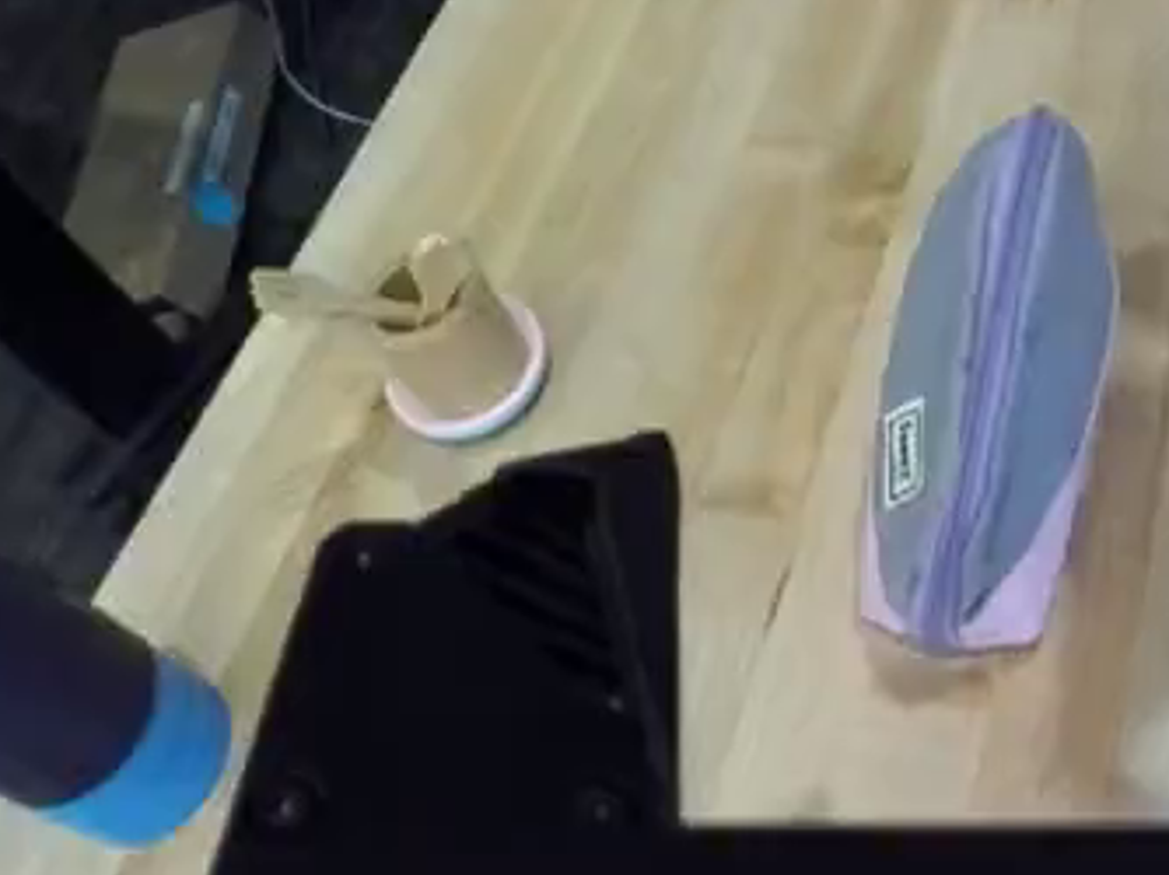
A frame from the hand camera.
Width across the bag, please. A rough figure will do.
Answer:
0.08 metres
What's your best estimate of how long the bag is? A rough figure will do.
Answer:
0.21 metres
